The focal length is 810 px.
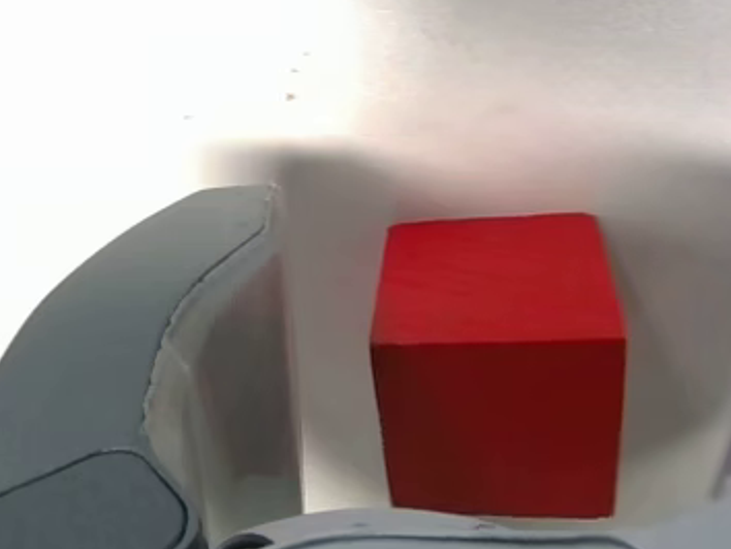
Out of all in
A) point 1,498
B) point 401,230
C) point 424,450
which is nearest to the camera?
point 1,498

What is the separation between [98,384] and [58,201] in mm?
102

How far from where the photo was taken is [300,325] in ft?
0.598

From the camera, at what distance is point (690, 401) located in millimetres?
182

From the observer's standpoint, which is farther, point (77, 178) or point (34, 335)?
point (77, 178)

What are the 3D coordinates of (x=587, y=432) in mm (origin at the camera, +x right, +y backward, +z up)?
(35, -135, -25)

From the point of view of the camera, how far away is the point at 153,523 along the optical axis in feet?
0.220

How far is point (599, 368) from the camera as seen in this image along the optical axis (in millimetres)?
129

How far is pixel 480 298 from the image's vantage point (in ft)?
0.451

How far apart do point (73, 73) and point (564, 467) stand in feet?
0.382

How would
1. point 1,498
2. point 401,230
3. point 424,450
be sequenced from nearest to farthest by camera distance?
point 1,498
point 424,450
point 401,230

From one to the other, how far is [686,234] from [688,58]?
0.114ft

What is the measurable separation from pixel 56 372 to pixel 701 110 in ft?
0.390

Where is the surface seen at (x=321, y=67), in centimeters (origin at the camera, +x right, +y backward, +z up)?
(-0.8, -14.9, 3.8)

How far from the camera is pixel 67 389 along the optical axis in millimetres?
80

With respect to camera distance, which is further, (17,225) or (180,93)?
(17,225)

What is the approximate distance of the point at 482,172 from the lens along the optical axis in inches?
6.21

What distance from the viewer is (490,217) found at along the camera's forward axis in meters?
0.162

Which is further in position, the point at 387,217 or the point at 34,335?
the point at 387,217

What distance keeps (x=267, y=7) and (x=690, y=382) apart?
0.118m

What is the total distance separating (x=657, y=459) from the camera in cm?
19.2

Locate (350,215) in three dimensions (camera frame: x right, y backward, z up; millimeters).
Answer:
(-4, -165, 12)

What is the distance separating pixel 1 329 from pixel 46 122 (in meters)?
0.060
